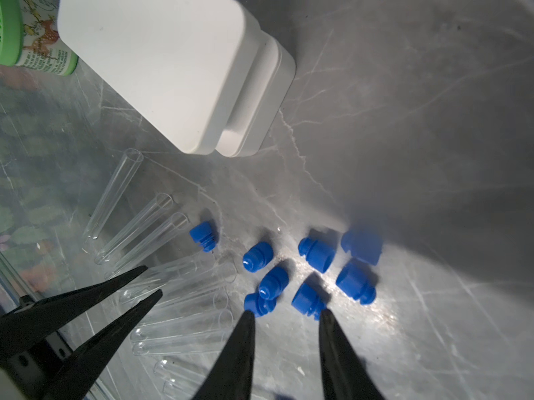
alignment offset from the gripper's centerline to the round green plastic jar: 23.2cm to the left, 11.8cm up.
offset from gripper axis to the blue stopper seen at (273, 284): 0.5cm to the left, 2.5cm down.
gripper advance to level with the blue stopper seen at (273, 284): 4.4cm.
